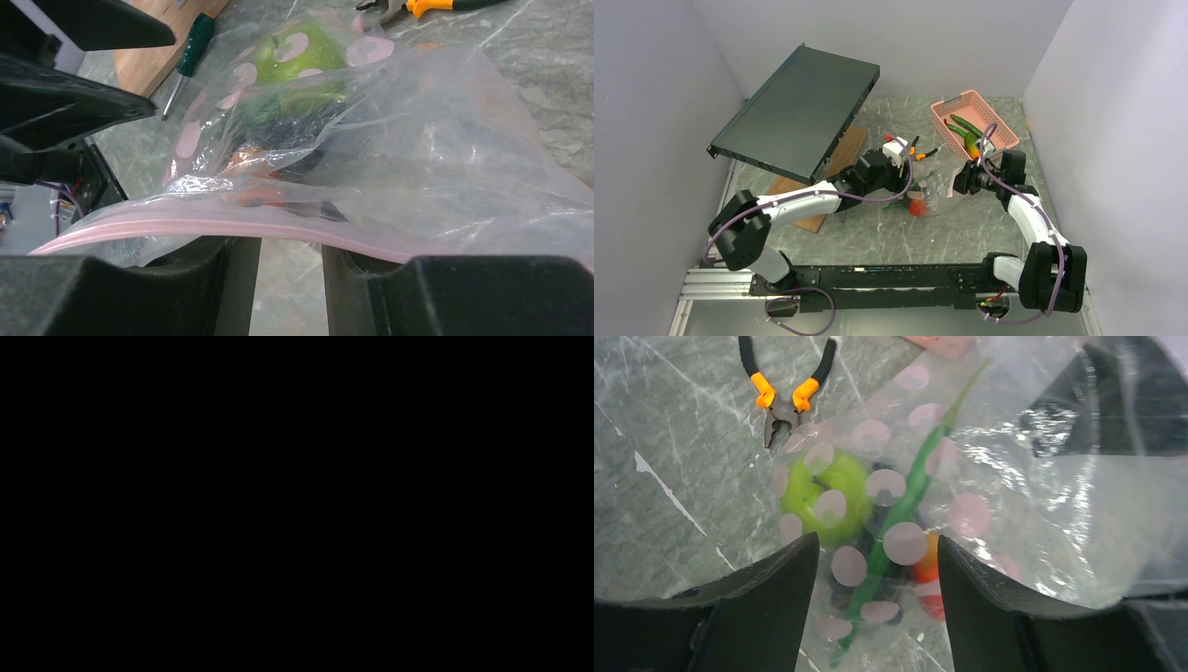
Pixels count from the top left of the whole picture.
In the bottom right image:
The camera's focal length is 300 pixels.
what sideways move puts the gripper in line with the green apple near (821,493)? left: 1.8 inches
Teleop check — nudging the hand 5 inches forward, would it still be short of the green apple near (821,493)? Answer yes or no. no
